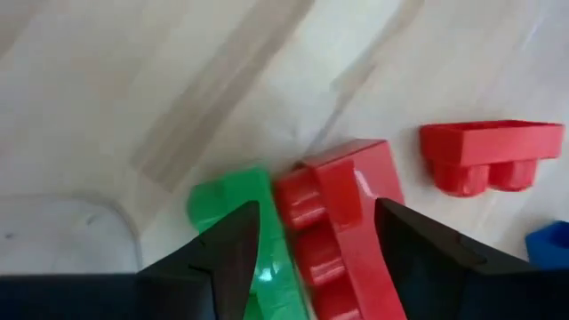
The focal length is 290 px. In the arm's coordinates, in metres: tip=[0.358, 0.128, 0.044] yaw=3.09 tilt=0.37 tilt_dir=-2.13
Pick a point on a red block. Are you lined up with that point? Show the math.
Red block: pixel (342, 232)
Going straight down, the gripper lands at: (301, 201)
Offset right in the picture ≈ 0.020 m
Offset up in the picture ≈ -0.015 m
Picture right, in the arm's axes = (cos(yaw), sin(yaw)) = (cos(3.09), sin(3.09)) = (-0.999, 0.052)
Picture up, in the arm's axes = (-sin(yaw), cos(yaw)) = (-0.052, -0.999)
Move = offset right · picture right + offset up · picture up = 0.020 · (-0.999, 0.052) + (-0.015) · (-0.052, -0.999) = (-0.019, 0.016) m
New position = tip + move = (0.358, 0.128) + (-0.019, 0.016) = (0.339, 0.144) m
Length of the move = √((-0.019)² + 0.016²) = 0.025 m
Lined up (within 0.02 m)? 0.025 ≥ 0.02, so no
